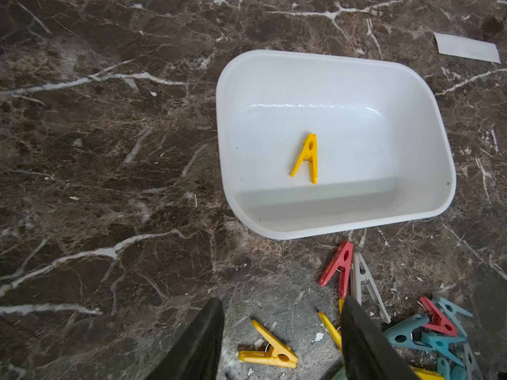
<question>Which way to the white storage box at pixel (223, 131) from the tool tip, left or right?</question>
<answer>Left for the white storage box at pixel (223, 131).</answer>
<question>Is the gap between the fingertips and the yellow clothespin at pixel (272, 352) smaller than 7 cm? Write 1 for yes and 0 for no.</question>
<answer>0</answer>
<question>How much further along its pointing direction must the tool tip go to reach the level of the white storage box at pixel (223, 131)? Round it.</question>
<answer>About 4 in along the axis.</answer>
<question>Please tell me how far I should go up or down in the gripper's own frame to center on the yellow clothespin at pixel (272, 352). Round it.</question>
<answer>It's 5 in down.</answer>
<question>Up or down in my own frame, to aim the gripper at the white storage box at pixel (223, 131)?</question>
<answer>The gripper should go up.</answer>
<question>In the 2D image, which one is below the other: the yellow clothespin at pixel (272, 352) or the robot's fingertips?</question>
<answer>The yellow clothespin at pixel (272, 352) appears below the robot's fingertips in the 2D image.</answer>
